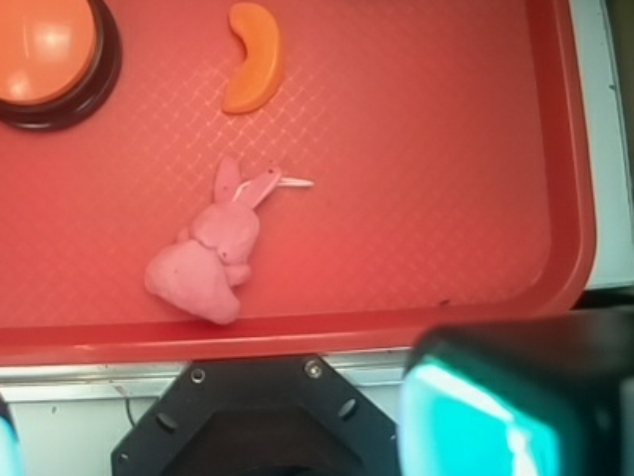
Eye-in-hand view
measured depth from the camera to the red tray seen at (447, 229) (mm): 305
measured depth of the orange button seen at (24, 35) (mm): 226
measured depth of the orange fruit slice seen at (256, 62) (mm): 269
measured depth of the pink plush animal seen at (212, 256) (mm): 248
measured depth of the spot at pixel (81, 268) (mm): 264
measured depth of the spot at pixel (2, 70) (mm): 225
